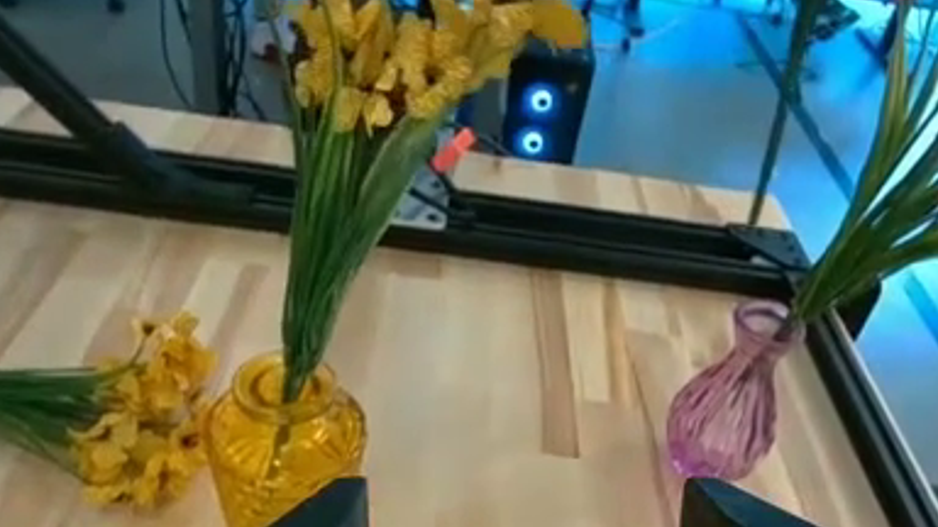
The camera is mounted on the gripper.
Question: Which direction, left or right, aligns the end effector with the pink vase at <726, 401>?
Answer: right

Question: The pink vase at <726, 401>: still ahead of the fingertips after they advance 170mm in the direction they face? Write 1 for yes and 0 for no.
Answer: 1

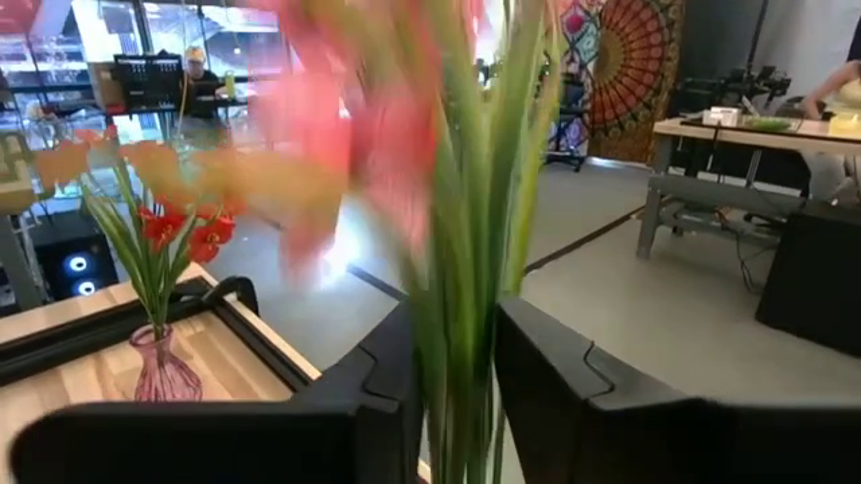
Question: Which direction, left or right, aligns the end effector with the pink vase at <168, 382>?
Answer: left

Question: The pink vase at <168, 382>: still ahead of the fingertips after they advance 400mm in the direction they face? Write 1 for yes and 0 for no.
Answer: 0

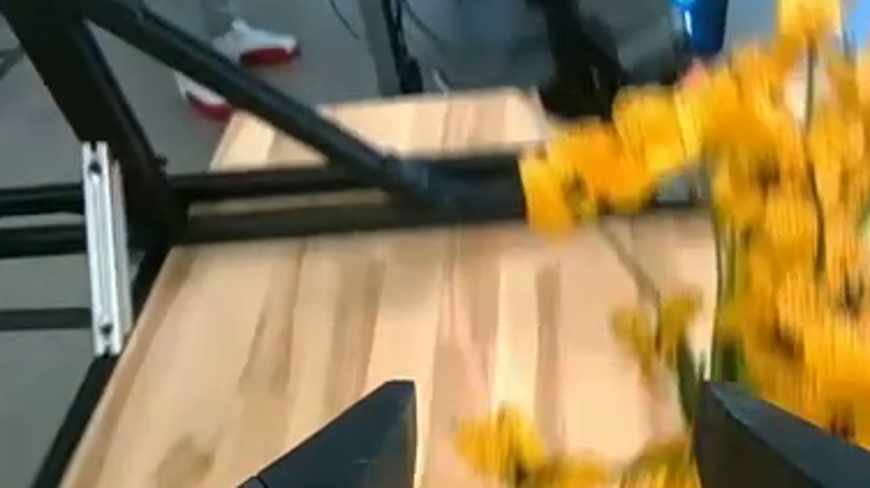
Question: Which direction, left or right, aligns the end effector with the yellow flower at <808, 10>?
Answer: right

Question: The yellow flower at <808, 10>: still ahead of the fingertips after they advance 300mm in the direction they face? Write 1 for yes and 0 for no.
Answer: 0

